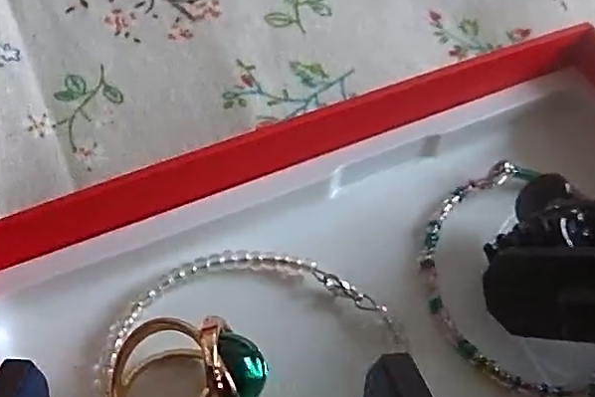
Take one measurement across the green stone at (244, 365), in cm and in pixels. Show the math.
Real size: about 1.3 cm
Edges: (229, 332), (259, 395)
Size in the image = sqrt((259 - 229)^2 + (395 - 332)^2) = 70 px
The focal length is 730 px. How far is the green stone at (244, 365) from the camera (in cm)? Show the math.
Depth = focal length * real size / size in the image = 730 * 1.3 / 70 = 13.6 cm
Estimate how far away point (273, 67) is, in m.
0.245
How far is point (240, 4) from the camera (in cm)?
26.1
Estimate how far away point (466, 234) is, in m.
0.165
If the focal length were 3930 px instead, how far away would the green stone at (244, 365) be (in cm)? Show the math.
Depth = focal length * real size / size in the image = 3930 * 1.3 / 70 = 73.0 cm
